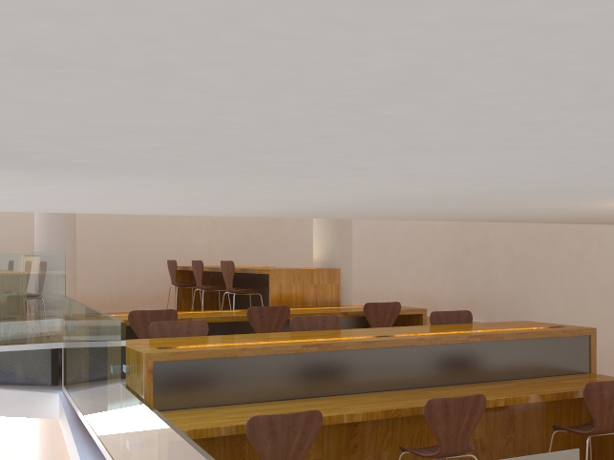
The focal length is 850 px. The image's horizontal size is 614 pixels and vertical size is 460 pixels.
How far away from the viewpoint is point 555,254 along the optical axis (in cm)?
824

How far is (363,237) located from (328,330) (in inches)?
239

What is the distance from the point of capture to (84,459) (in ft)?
18.6

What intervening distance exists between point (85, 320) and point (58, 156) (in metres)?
4.96

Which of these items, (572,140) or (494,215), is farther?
(494,215)

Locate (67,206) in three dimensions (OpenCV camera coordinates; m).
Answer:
(-0.60, -0.06, 2.16)

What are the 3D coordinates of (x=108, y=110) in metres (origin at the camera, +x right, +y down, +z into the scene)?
(-0.17, -0.10, 0.74)

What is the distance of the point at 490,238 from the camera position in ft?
30.1

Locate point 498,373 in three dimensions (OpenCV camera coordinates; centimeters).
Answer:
(125, 94, 546)

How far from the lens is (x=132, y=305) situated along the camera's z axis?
11301 mm

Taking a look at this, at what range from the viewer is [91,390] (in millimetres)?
5551

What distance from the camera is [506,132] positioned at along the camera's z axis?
85 centimetres

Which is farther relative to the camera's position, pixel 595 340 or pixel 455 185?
pixel 595 340

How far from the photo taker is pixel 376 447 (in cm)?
499

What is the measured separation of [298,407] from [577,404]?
2.22 metres

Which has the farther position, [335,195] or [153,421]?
[153,421]

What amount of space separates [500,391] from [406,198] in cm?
346

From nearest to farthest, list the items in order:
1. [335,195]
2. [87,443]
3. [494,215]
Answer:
[335,195] → [494,215] → [87,443]

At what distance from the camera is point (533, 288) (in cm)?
852

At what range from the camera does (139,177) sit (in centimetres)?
135

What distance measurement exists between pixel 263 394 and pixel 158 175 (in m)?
3.57

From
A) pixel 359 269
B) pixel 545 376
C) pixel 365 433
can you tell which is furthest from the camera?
pixel 359 269

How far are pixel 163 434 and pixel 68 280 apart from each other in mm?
6085
